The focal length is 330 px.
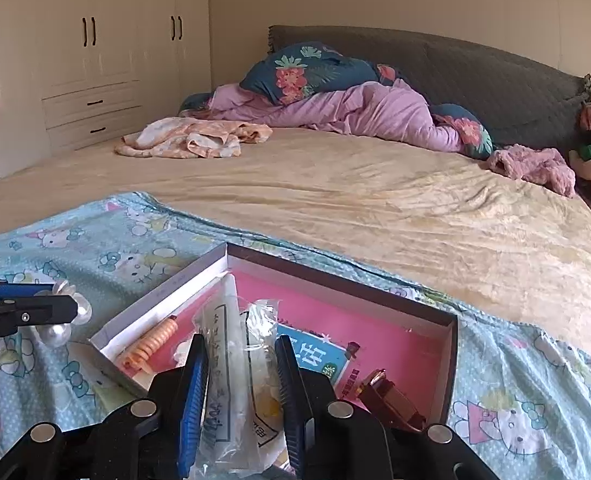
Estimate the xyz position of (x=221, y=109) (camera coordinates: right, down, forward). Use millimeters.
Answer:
(-310, -580, 1368)

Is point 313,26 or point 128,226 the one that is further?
point 313,26

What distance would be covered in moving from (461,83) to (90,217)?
1910mm

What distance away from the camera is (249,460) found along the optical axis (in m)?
0.092

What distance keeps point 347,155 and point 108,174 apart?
73.6 cm

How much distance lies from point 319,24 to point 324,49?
850 millimetres

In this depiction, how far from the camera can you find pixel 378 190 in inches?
30.74

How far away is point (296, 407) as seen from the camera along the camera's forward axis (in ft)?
0.255

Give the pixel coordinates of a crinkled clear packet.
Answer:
(239,379)

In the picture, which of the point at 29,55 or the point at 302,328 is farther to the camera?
the point at 29,55

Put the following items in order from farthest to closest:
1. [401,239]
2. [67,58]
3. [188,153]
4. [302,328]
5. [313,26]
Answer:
[313,26]
[67,58]
[188,153]
[401,239]
[302,328]

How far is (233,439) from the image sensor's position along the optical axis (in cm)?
8.9

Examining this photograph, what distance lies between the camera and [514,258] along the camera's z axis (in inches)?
21.49

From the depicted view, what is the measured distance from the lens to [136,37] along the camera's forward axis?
1.937 metres

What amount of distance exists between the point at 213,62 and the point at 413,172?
2.433 metres

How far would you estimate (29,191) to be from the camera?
27.16 inches

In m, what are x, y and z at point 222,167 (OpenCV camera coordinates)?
(-0.189, -0.193, 0.856)

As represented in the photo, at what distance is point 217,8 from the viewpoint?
2364mm
